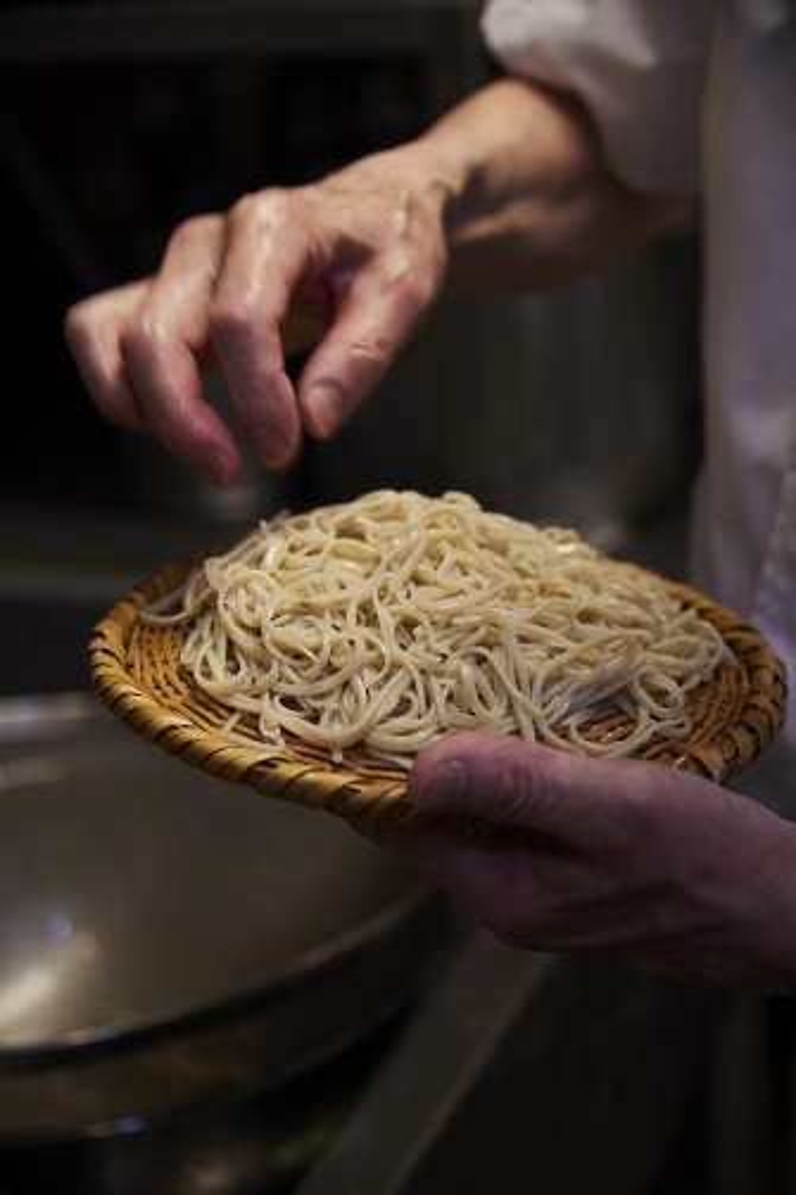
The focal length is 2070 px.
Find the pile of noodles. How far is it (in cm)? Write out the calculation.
Pixel: (433, 633)
Edges: (148, 614), (723, 652)
Size in the image = sqrt((723 - 148)^2 + (652 - 614)^2) = 576 px
Real size: about 19.6 cm
Depth = focal length * real size / size in the image = 2070 * 19.6 / 576 = 70.4 cm
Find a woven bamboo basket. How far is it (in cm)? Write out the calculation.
Pixel: (374, 785)
Edges: (103, 699), (782, 718)
Size in the image = sqrt((782 - 103)^2 + (718 - 699)^2) = 679 px
Real size: about 21.8 cm
Depth = focal length * real size / size in the image = 2070 * 21.8 / 679 = 66.5 cm
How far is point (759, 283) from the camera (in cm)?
77.0
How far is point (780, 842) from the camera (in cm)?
61.1
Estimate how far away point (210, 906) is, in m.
0.872
